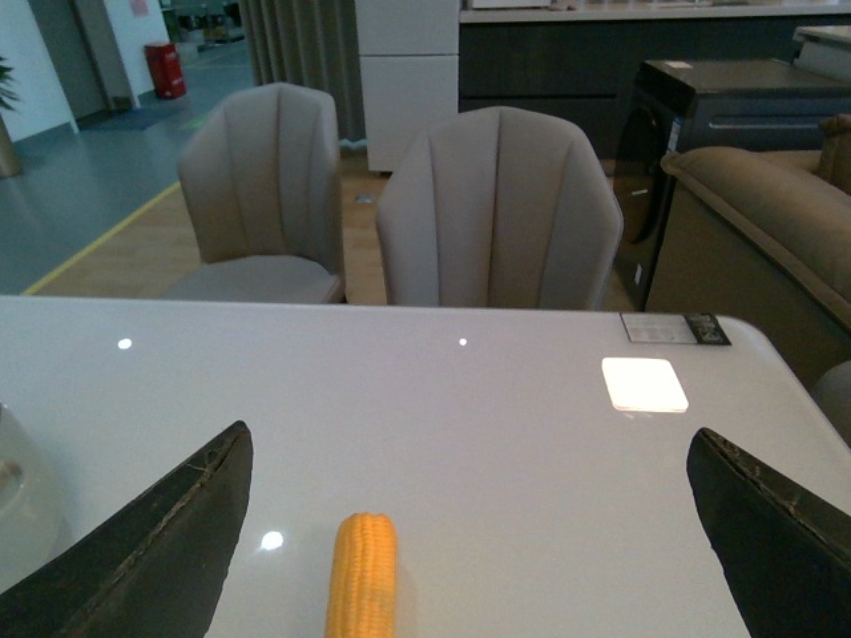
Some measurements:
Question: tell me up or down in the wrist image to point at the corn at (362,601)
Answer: Down, in its own frame.

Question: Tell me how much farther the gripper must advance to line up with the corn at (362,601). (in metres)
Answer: About 0.146 m, forward only.

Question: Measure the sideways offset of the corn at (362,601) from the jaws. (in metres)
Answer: Best guess: 0.053 m left.

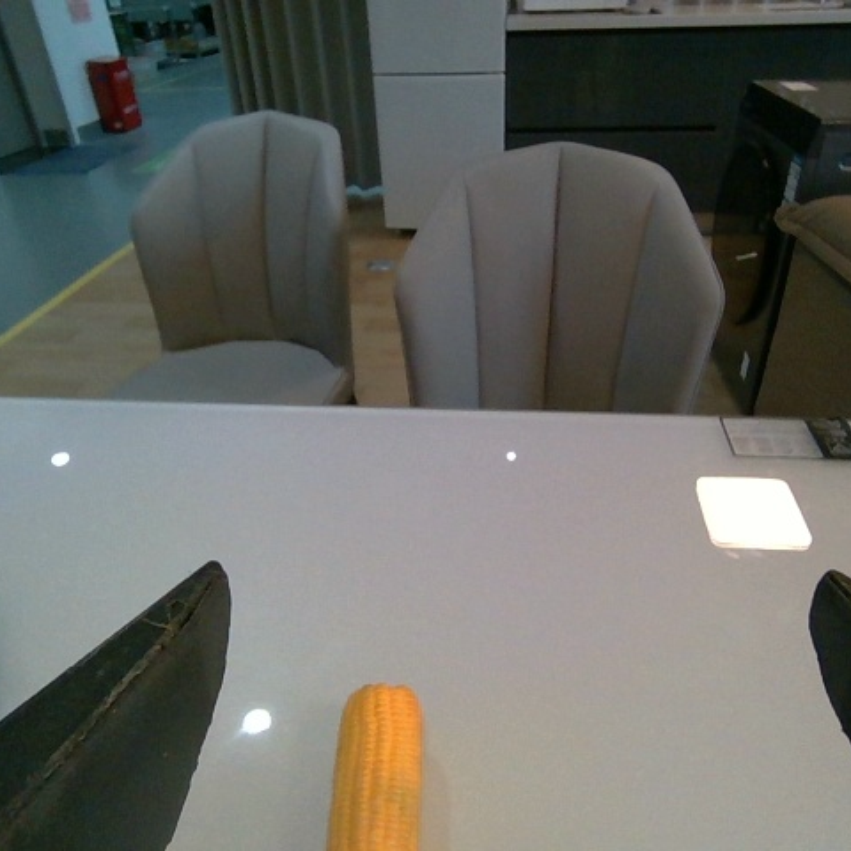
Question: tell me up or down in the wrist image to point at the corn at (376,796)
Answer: Down, in its own frame.

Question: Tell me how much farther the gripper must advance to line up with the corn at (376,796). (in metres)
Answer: About 0.149 m, forward only.

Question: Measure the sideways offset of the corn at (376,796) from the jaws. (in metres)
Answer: Best guess: 0.053 m left.

